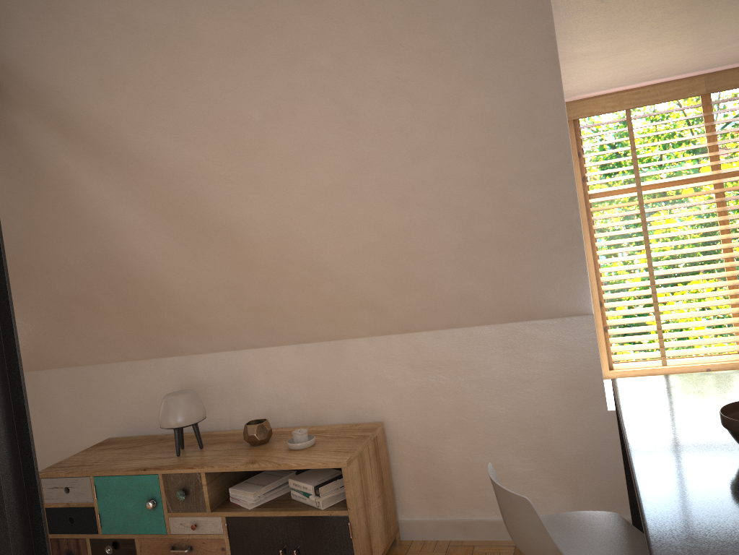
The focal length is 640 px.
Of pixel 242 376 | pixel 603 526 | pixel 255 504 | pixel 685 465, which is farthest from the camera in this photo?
pixel 242 376

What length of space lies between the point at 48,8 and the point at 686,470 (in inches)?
85.5

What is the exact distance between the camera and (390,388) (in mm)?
3355

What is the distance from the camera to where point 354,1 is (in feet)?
6.01

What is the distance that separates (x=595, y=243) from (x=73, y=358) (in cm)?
316

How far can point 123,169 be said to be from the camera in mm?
2484

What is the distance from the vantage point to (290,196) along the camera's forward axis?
2.53 meters

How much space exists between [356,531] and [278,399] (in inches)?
37.8

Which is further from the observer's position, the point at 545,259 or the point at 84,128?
the point at 545,259

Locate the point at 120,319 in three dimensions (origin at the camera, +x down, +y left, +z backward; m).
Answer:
(0.37, 1.34, -3.44)

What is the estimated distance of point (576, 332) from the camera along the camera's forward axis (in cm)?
305

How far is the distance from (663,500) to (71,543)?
3.07 m

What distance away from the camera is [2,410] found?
2054 millimetres

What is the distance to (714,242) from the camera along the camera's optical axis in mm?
3458

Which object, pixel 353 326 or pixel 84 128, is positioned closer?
pixel 84 128

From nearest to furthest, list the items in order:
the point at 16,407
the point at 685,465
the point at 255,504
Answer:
the point at 685,465
the point at 16,407
the point at 255,504

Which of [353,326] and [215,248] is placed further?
[353,326]

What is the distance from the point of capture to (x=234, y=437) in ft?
11.4

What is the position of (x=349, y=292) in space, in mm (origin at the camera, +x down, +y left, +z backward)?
(200, 95, -3049)

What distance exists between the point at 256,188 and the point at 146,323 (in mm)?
1372

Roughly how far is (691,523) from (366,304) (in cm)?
198

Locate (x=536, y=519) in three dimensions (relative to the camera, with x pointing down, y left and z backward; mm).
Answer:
(682, -423, -1620)

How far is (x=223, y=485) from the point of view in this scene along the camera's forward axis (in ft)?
10.4
